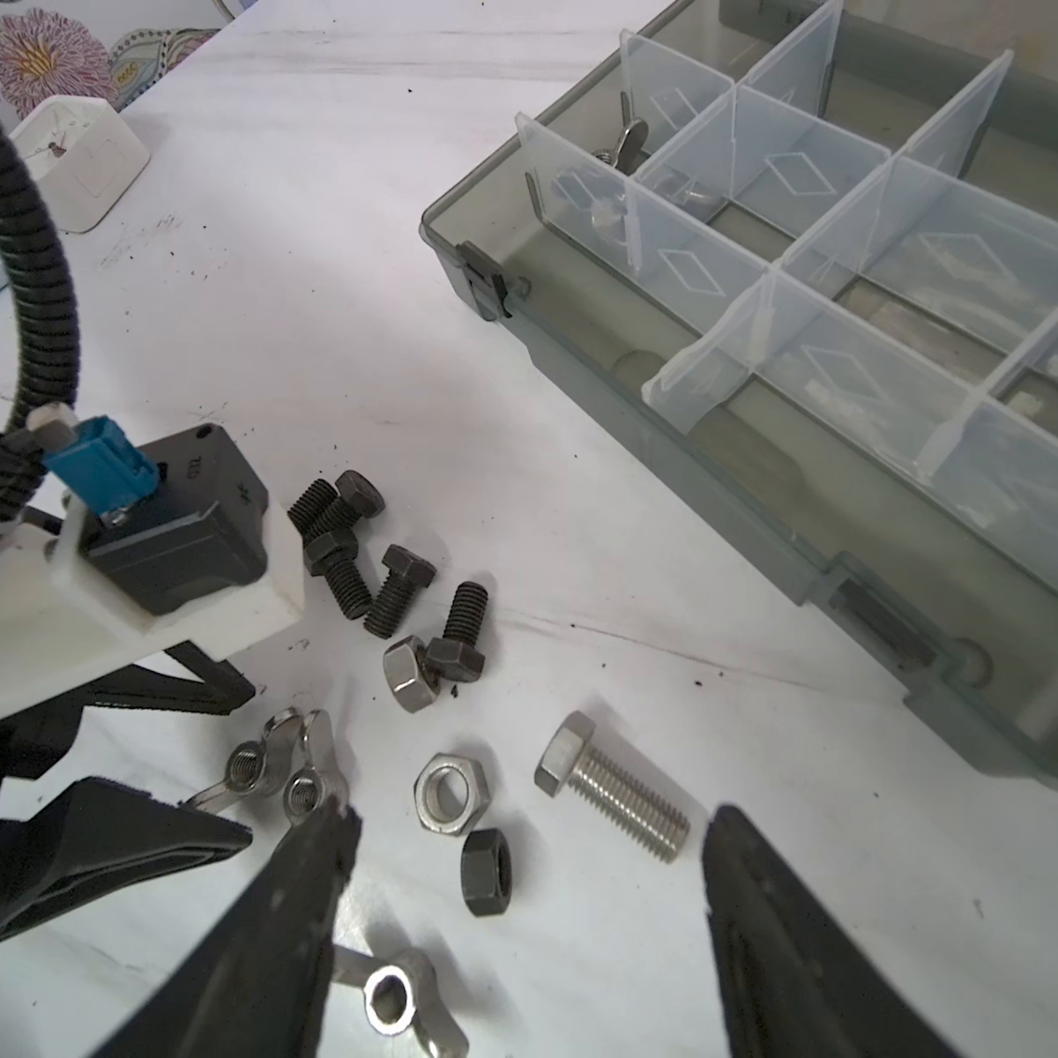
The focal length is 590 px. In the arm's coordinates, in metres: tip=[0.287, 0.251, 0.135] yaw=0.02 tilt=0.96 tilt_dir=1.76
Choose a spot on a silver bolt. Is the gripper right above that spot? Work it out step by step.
Silver bolt: at (614, 794)
Spot straight below the gripper: (600, 829)
Gap right in the picture ≈ 0.006 m
Gap up in the picture ≈ 0.010 m
Picture right, in the arm's axes = (cos(yaw), sin(yaw)) = (cos(0.02), sin(0.02)) = (1.000, 0.020)
Picture up, in the arm's axes = (-sin(yaw), cos(yaw)) = (-0.020, 1.000)
Move = gap right · picture right + gap up · picture up = 0.006 · (1.000, 0.020) + 0.010 · (-0.020, 1.000) = (0.006, 0.010) m
Target = tip + move = (0.287, 0.251) + (0.006, 0.010) = (0.293, 0.261) m
Length of the move = √(0.006² + 0.010²) = 0.012 m
Lined up (within 0.02 m)? 0.012 < 0.02, so yes
